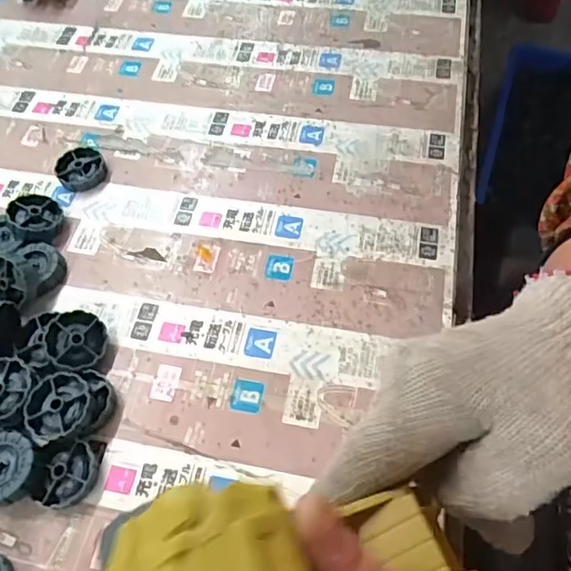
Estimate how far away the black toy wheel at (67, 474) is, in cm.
32.7
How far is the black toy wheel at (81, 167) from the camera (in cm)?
45.7
